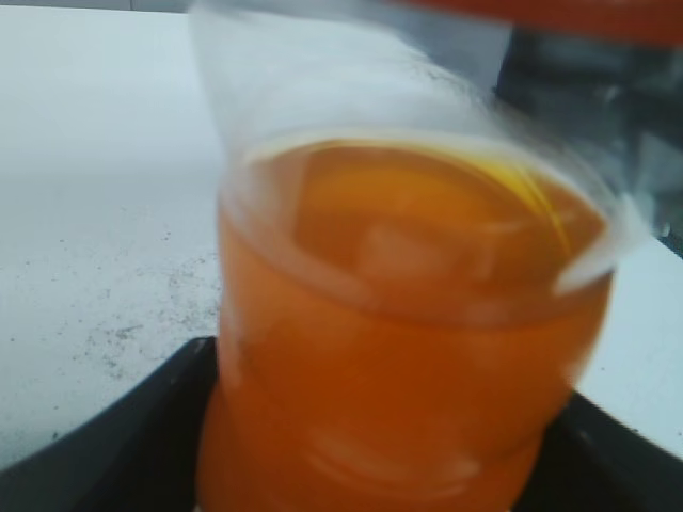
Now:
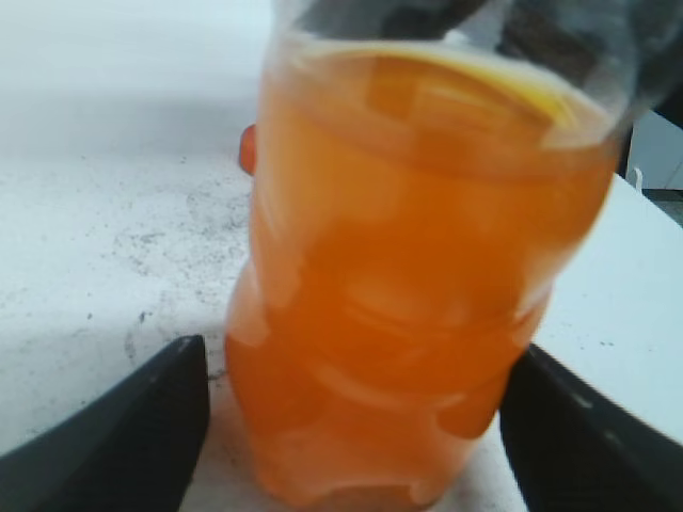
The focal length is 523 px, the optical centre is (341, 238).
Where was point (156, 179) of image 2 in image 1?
[137, 261]
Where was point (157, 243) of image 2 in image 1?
[133, 338]
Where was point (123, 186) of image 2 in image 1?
[101, 271]
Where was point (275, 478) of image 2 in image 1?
out of view
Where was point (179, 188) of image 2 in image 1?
[161, 269]
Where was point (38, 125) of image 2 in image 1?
[18, 206]
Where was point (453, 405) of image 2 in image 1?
out of view
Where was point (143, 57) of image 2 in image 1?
[131, 121]
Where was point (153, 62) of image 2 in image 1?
[141, 126]
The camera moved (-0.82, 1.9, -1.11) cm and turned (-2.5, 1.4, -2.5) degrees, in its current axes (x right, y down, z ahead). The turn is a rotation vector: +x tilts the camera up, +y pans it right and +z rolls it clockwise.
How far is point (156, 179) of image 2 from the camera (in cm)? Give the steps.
Same point in image 1: (137, 261)
Lens distortion: small
Without the rotation = (137, 261) rotated by (2.5, -1.4, 2.5) degrees = (122, 229)
Shift in y = 229 - 179 = 50 px
Pixels from centre = 229 - 238 = -9 px
Depth = (focal length * move down - pixels from centre * move ahead) / shift = (523 * 1.9 - (-9) * (-1.11)) / 50 = (993.7 - 9.99) / 50 = 983.71 / 50 = 19.7 cm
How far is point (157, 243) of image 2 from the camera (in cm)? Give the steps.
Same point in image 1: (133, 338)
Lens distortion: small
Without the rotation = (133, 338) rotated by (2.5, -1.4, 2.5) degrees = (116, 306)
Shift in y = 306 - 243 = 63 px
Pixels from centre = 306 - 238 = 68 px
Depth = (focal length * move down - pixels from centre * move ahead) / shift = (523 * 1.9 - 68 * (-1.11)) / 63 = (993.7 - (-75.48)) / 63 = 1069.18 / 63 = 17.0 cm
